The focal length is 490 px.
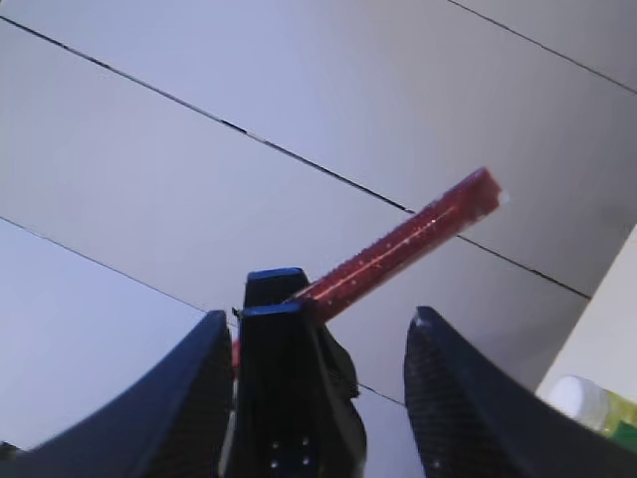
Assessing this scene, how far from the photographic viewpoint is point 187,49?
0.761 metres

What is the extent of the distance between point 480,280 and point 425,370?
0.739 m

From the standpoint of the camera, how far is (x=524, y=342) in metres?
0.803

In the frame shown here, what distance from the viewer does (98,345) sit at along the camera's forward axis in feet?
2.606

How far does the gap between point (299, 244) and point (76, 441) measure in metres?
0.739

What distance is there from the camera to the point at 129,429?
7.0cm

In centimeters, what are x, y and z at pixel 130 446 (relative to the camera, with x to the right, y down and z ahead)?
(-2.5, 3.0, 6.6)

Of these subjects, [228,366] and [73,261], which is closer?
[228,366]

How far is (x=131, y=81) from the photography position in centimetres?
76.9

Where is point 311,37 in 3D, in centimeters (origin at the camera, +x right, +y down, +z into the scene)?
(-1.5, -28.7, 76.9)

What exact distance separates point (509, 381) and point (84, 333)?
83.5 centimetres

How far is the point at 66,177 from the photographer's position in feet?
2.605

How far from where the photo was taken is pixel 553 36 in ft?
2.551

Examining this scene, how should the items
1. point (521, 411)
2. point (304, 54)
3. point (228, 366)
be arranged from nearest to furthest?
point (521, 411), point (228, 366), point (304, 54)

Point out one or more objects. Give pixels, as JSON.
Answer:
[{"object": "red glitter glue tube", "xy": [409, 244]}]

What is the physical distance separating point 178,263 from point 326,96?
0.363m

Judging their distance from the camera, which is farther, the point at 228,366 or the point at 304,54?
the point at 304,54

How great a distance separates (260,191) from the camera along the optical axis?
79.2cm
